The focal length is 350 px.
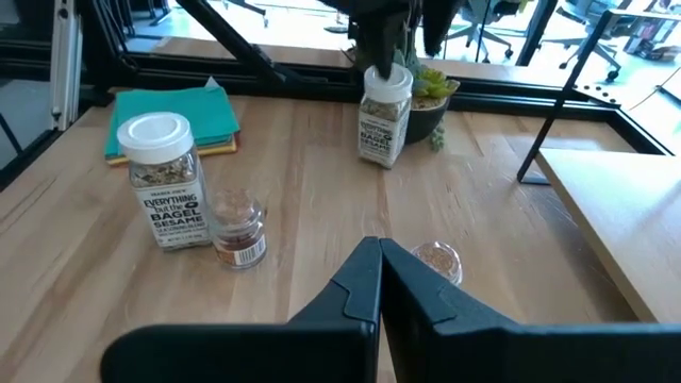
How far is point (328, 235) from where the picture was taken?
1.021 feet

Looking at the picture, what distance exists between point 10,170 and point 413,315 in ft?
1.426

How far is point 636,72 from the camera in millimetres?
2863

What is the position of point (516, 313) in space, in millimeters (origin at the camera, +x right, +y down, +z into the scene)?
(135, 96, 270)

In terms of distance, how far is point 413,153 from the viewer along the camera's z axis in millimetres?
414

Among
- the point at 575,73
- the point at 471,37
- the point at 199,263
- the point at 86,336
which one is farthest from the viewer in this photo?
the point at 471,37

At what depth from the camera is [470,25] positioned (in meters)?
2.670

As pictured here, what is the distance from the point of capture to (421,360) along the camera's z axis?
63 mm

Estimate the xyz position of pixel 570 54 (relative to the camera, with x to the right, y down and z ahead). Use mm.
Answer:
(1870, -1148, 2838)

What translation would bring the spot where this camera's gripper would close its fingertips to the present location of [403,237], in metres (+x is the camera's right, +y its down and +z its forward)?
(0.042, 0.023, 0.208)

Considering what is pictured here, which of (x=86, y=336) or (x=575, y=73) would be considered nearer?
(x=86, y=336)

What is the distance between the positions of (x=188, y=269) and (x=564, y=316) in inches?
11.91

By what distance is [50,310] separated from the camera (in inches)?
9.44

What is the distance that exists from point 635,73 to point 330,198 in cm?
362.6

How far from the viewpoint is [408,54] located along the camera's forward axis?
394 mm

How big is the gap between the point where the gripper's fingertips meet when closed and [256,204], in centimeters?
17.2

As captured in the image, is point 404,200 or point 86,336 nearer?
point 86,336

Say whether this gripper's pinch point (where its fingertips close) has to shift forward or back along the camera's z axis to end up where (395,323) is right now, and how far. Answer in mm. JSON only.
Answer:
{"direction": "back", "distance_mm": 28}

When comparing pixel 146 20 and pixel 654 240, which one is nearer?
pixel 654 240

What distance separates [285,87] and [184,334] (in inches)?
18.54

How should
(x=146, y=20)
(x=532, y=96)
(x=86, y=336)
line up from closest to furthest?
1. (x=86, y=336)
2. (x=532, y=96)
3. (x=146, y=20)

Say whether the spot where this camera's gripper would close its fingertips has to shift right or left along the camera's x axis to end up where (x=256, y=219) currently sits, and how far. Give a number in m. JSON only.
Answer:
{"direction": "left", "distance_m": 0.079}

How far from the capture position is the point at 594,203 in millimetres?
308

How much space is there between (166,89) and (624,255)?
539mm

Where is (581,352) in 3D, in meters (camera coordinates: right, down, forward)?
(0.024, 0.016, 0.034)

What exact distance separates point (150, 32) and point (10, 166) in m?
2.471

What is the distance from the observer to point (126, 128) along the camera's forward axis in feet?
0.732
